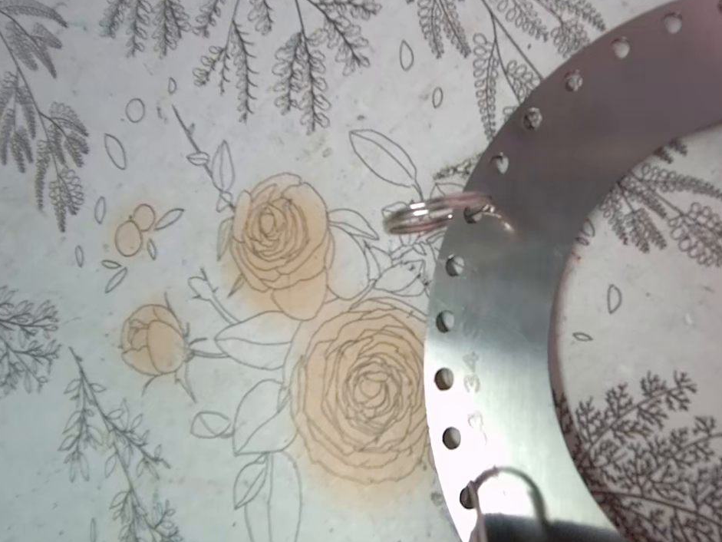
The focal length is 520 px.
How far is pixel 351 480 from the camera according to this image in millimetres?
115

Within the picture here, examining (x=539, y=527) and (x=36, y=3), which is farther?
(x=36, y=3)

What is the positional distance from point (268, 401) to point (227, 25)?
0.090 m

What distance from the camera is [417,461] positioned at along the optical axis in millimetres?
109

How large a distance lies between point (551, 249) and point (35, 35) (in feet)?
0.515

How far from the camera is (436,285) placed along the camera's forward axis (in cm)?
11.3

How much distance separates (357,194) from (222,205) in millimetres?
35

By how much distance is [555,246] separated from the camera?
103mm

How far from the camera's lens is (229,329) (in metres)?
0.134

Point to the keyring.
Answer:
(487, 331)

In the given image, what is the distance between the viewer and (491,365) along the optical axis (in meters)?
0.105

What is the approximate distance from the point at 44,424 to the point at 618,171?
15.0cm

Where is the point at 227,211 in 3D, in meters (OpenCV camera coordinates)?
(-0.030, -0.013, 0.139)

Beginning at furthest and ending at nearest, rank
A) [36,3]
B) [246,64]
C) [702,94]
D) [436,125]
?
1. [36,3]
2. [246,64]
3. [436,125]
4. [702,94]

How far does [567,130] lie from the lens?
0.344 feet

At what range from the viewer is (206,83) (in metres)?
0.148

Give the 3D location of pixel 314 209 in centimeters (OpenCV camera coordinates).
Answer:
(-0.9, -1.3, 12.9)

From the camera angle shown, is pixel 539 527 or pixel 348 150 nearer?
pixel 539 527
